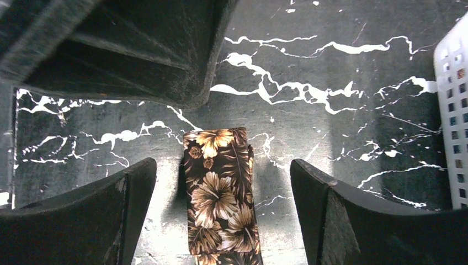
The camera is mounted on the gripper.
1. How much approach distance remains between the fingertips and the white basket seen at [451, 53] in cm?
7.7 cm
2. How far must the arm move sideways so the gripper is aligned with the dark brown leaf-print necktie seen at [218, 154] in cm?
0.2 cm left
3. Give me the depth of the dark brown leaf-print necktie. (Unit: cm)
15.3 cm
